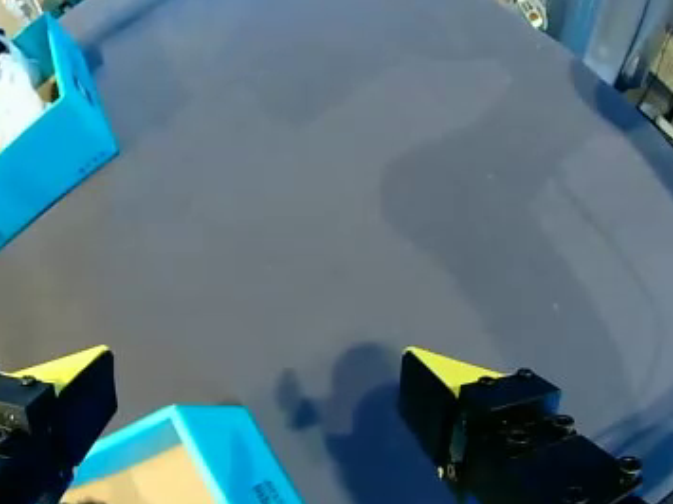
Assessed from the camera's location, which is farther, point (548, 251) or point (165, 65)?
point (165, 65)

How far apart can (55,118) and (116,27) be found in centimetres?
41.6

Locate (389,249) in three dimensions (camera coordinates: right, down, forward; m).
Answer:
(0.056, -0.002, 0.422)

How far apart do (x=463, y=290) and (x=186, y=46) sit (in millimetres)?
584

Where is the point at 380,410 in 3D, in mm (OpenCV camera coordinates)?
(47, 153, 367)

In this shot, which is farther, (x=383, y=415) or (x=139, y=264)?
(x=139, y=264)

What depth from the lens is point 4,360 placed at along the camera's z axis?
0.420m

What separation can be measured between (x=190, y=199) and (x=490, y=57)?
461 millimetres

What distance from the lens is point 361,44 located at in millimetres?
535

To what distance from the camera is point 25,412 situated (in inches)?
2.18

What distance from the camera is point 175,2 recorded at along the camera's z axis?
66.0cm

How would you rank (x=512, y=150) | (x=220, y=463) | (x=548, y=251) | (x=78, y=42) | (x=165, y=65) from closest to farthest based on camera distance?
1. (x=220, y=463)
2. (x=548, y=251)
3. (x=512, y=150)
4. (x=165, y=65)
5. (x=78, y=42)

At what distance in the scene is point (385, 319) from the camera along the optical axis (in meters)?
0.397

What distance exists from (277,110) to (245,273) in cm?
22.7

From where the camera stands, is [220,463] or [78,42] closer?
[220,463]

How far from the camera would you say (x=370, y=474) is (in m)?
0.344

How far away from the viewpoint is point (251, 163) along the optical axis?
0.483 metres

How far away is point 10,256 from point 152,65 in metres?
0.414

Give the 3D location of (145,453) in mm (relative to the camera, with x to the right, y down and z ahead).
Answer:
(-175, 206, 327)

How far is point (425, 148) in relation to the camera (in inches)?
18.08

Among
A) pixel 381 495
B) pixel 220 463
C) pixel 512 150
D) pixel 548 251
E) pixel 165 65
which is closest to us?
pixel 220 463

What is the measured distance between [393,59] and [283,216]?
0.278m

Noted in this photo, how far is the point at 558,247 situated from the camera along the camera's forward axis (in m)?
0.396
